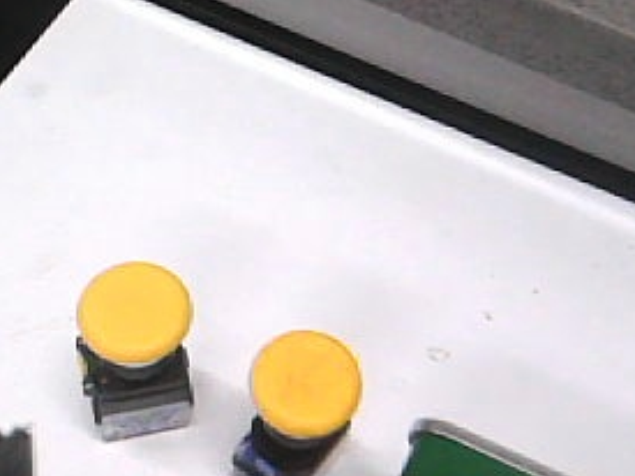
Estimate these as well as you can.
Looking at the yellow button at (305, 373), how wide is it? 0.036 m
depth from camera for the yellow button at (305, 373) 0.375 m
